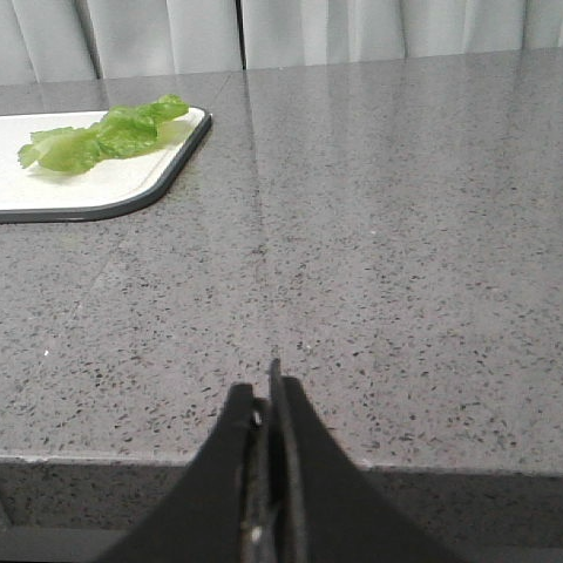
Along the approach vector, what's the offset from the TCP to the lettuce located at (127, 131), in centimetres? Looks like 37.2 cm.
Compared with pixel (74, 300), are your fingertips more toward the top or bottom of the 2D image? The fingertips are nearer the bottom of the 2D image than pixel (74, 300).
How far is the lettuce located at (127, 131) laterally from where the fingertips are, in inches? For the lettuce located at (127, 131): 4.3 in to the left.
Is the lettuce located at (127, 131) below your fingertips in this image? No.
